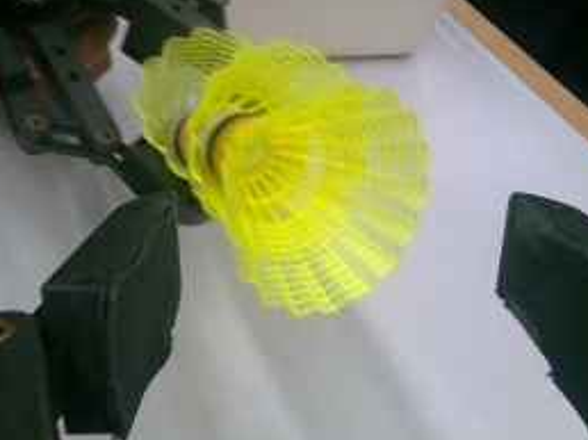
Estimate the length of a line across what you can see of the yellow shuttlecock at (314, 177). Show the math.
Actual size ≈ 10.6 cm
Opposite edges: (218, 33), (382, 277)
Size in the image = √((382 − 218)² + (277 − 33)²) = 294 px
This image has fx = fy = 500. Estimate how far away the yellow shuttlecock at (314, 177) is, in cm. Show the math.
Distance = focal length × actual size ÷ size in the image = 500 × 10.6 ÷ 294 = 18.0 cm
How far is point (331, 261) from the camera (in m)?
0.160
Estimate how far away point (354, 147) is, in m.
0.165
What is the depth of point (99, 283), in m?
0.065
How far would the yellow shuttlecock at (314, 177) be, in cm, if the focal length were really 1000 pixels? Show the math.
Distance = focal length × actual size ÷ size in the image = 1000 × 10.6 ÷ 294 = 36.1 cm
